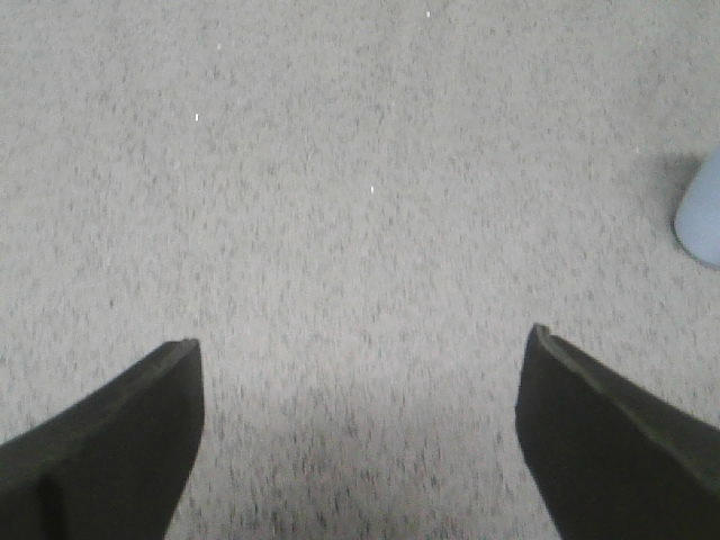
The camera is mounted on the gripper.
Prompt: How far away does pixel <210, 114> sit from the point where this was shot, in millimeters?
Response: 389 mm

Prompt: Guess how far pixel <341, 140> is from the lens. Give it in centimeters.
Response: 38.4 cm

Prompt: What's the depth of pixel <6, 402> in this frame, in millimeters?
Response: 279 mm

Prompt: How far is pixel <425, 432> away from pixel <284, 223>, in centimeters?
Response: 15.0 cm

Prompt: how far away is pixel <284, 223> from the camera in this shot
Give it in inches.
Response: 13.6 in

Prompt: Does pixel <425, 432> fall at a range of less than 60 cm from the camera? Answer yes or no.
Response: Yes

